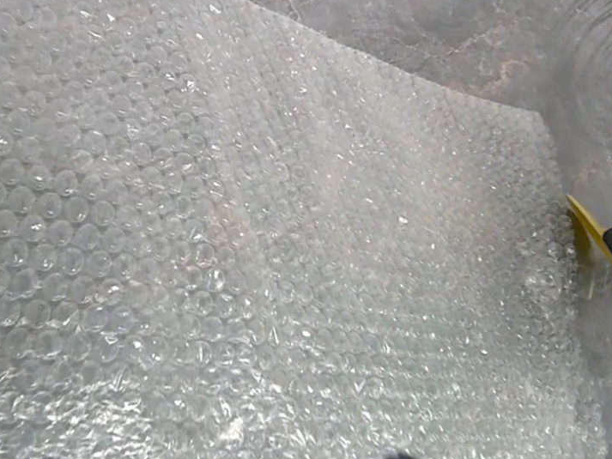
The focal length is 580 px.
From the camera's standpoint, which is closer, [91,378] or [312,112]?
[91,378]

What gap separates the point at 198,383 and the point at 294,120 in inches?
5.24

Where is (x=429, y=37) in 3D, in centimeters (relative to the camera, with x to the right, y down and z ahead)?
(8.5, -12.9, 41.2)

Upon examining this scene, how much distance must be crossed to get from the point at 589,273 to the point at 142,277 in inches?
14.99

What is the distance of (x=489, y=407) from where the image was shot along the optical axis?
1.159ft

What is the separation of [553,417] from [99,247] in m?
0.308

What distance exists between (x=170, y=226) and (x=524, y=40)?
0.402 meters

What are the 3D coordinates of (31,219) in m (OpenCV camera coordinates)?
(-0.099, -0.003, 0.195)

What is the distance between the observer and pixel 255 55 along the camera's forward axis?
11.36 inches

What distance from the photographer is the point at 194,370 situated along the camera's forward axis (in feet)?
0.749

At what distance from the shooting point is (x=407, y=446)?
0.300m

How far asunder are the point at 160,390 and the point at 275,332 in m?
0.061

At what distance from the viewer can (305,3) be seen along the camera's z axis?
32.6 centimetres

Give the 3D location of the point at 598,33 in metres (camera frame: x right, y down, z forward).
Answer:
(0.307, -0.201, 0.647)

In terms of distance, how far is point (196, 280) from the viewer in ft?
0.778

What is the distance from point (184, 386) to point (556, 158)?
384 mm

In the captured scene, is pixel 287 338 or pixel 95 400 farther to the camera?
pixel 287 338

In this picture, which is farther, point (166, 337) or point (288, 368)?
point (288, 368)

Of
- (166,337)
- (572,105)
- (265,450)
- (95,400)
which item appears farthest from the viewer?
(572,105)

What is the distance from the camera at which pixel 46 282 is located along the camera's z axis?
19.5 centimetres

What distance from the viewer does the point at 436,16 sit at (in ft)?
1.398

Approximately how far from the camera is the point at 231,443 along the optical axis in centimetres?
23.3

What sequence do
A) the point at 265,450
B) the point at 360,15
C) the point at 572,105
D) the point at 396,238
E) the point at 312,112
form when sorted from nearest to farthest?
the point at 265,450, the point at 312,112, the point at 396,238, the point at 360,15, the point at 572,105
